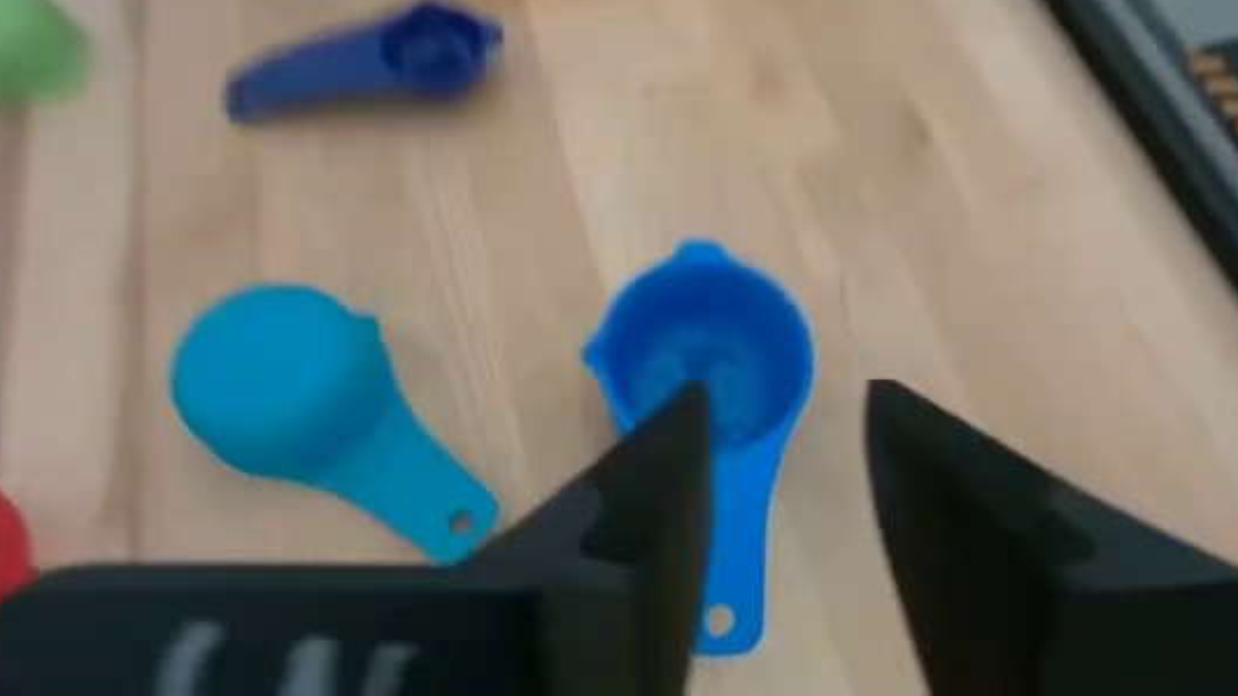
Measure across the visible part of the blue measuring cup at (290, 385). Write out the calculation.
True size ≈ 11.0 cm
Endpoints: (186, 335), (467, 470)
Apparent size = √((467 - 186)² + (470 - 335)²) = 312 px
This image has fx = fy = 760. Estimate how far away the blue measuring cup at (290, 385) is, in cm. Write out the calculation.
Depth = focal length × true size / apparent size = 760 × 11.0 / 312 = 26.8 cm
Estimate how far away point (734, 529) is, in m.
0.25
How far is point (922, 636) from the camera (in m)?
0.09
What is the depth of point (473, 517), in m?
0.28
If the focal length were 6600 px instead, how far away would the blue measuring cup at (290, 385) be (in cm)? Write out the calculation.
Depth = focal length × true size / apparent size = 6600 × 11.0 / 312 = 232.7 cm
